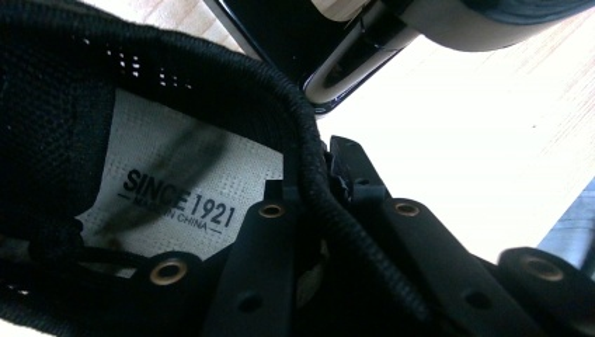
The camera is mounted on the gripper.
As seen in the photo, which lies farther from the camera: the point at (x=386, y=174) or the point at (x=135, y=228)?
My answer is the point at (x=386, y=174).
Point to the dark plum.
I can't tell, because I don't see any dark plum.
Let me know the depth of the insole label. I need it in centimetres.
Its depth is about 13.0 cm.
